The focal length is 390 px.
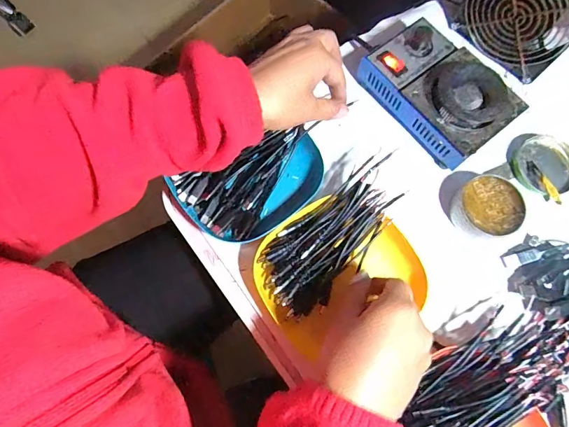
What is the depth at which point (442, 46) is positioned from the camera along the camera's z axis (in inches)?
16.38

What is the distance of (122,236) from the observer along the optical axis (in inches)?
19.26

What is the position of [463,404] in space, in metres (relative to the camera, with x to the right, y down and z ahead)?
(0.147, 0.157, 0.322)

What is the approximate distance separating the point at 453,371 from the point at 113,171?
1.078 feet

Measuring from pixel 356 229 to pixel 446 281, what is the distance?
0.108m

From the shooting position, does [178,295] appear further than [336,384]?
Yes

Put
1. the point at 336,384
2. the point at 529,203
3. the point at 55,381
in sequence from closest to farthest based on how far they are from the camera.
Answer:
1. the point at 55,381
2. the point at 336,384
3. the point at 529,203

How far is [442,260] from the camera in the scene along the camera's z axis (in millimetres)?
394

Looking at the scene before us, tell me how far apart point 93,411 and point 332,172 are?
294mm

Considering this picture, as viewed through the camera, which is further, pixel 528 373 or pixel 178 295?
pixel 178 295

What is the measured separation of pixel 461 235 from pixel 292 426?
0.852 feet

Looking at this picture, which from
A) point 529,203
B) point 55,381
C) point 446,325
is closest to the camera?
point 55,381

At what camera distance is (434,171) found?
0.418 m

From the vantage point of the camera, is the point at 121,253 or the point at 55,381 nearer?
the point at 55,381

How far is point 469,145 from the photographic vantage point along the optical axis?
0.383 m

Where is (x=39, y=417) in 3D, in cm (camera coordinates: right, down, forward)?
(-12.6, 10.5, 20.2)

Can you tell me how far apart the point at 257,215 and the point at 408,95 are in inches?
7.67

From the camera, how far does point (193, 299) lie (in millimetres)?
502

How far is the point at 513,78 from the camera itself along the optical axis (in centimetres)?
46.4

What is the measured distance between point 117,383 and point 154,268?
0.254 meters

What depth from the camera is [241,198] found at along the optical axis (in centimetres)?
38.9

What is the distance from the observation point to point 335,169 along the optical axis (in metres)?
0.416

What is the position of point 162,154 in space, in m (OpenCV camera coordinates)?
(-0.100, -0.048, 0.321)
